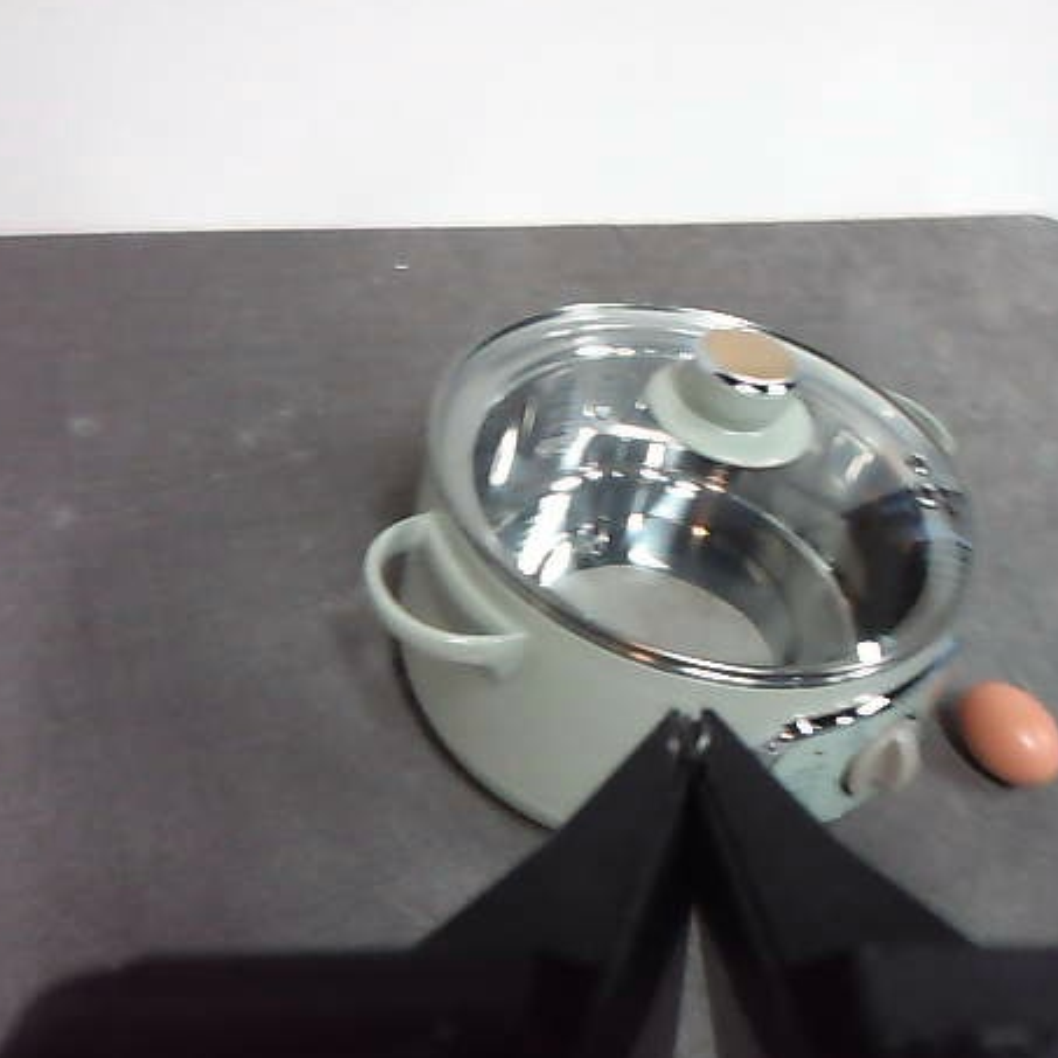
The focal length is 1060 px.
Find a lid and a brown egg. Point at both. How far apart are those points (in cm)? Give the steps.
Lid: at (701, 489), depth ~ 54.2 cm
Brown egg: at (1012, 734), depth ~ 52.5 cm
Offset across the image ~ 19.6 cm
Depth offset = 54.2 - 52.5 = 1.7 cm
Straight-line distance = sqrt(offset across the image**2 + depth offset**2) = sqrt(19.6**2 + 1.7**2) = 19.7 cm
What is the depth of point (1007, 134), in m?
1.046
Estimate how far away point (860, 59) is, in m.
0.897
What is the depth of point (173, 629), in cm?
48.7
